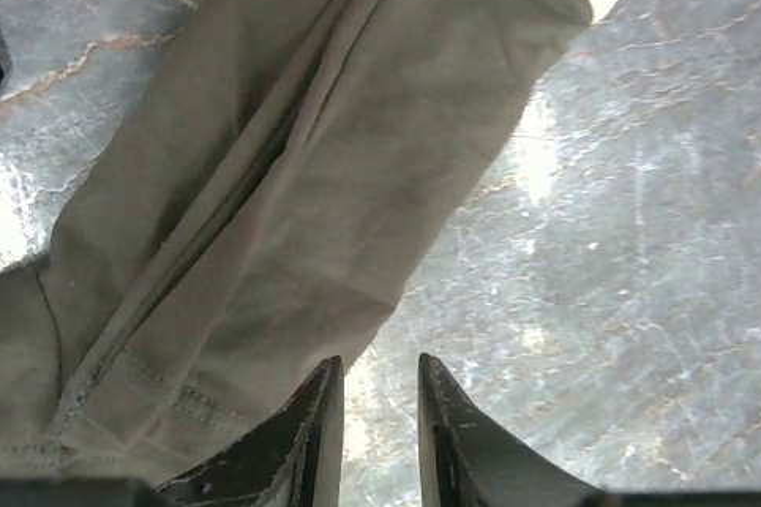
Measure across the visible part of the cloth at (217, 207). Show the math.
Real span ≈ 9.1 cm
Edges: (118, 131), (376, 329)
Span in pixels = √((376 - 118)² + (329 - 131)²) = 325 px
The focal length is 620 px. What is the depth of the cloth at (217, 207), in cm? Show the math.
Depth = focal length · real span / span in pixels = 620 · 9.1 / 325 = 17.4 cm
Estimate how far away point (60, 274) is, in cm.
15.5
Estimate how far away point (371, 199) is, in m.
0.182
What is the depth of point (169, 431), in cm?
17.1
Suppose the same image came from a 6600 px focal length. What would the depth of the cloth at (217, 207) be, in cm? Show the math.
Depth = focal length · real span / span in pixels = 6600 · 9.1 / 325 = 184.8 cm
